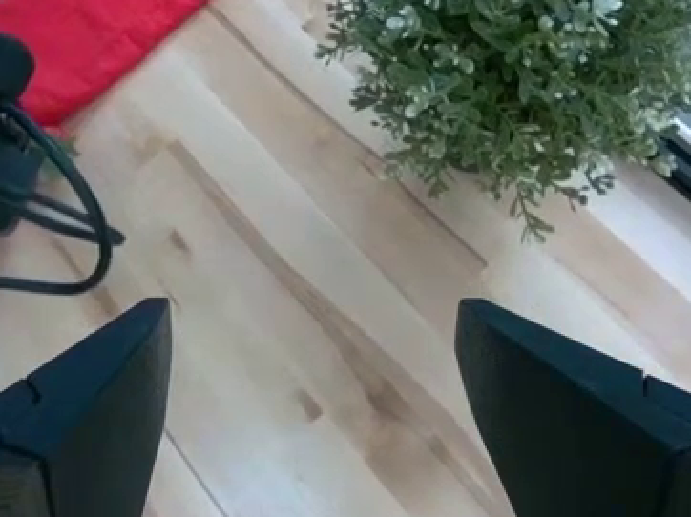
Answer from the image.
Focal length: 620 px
> The gripper tips — how far from the plant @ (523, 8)?
21.0 centimeters.
